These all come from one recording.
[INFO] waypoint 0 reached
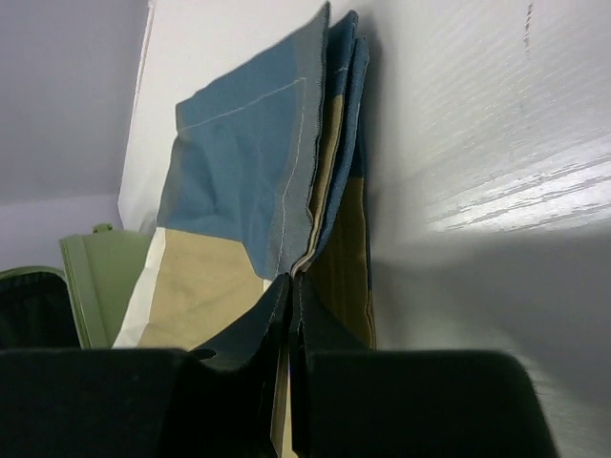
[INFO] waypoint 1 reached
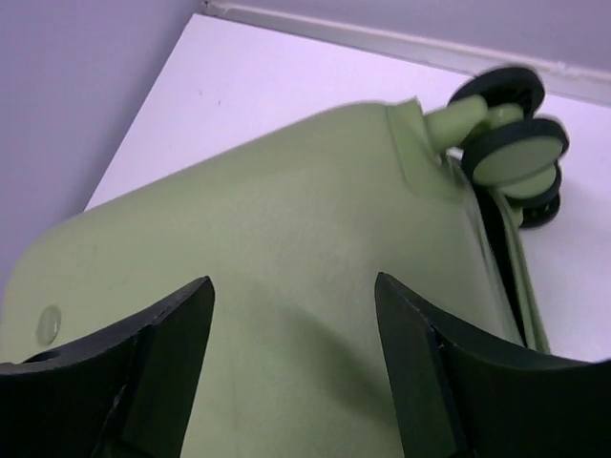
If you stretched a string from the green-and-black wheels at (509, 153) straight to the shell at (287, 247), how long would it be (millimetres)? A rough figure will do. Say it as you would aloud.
one hundred fifty-six millimetres
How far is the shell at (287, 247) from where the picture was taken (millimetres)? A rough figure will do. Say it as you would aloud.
two hundred three millimetres
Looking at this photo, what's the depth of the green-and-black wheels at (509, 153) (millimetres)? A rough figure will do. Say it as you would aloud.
two hundred thirty-nine millimetres
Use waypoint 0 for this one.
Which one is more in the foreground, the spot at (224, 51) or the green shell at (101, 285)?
the spot at (224, 51)
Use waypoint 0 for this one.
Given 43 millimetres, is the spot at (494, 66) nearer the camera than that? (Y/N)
N
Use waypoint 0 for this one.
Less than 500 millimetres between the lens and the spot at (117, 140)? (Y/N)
N
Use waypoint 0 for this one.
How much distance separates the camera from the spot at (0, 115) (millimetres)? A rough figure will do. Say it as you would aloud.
five hundred sixty-four millimetres
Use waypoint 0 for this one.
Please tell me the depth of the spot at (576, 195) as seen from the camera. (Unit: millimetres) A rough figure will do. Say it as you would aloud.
ninety millimetres
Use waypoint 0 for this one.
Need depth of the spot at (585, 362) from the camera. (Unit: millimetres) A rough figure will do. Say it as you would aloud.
ninety-four millimetres
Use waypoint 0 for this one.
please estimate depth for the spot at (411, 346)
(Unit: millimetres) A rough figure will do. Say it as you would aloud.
one hundred forty-five millimetres
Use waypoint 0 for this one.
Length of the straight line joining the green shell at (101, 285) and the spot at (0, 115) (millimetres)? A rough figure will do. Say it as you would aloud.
three hundred seventy millimetres
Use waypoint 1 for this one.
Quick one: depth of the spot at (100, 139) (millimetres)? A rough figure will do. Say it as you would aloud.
six hundred eighty millimetres
